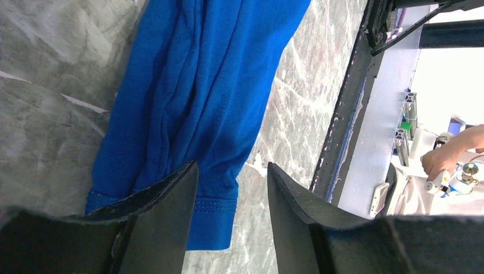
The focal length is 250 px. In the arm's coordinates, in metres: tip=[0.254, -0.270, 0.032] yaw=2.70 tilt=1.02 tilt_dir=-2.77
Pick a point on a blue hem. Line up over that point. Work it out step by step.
Blue hem: at (214, 223)
Spot straight below the gripper: (218, 163)
Gap right in the picture ≈ -0.009 m
Gap up in the picture ≈ -0.035 m
Picture right, in the arm's axes = (cos(yaw), sin(yaw)) = (cos(2.70), sin(2.70)) = (-0.904, 0.427)
Picture up, in the arm's axes = (-sin(yaw), cos(yaw)) = (-0.427, -0.904)
Move = gap right · picture right + gap up · picture up = -0.009 · (-0.904, 0.427) + (-0.035) · (-0.427, -0.904) = (0.023, 0.028) m
Goal = tip + move = (0.254, -0.270) + (0.023, 0.028) = (0.277, -0.242) m
Distance to move = √(0.023² + 0.028²) = 0.036 m
Lined up before moving (within 0.02 m)? 0.036 ≥ 0.02, so no
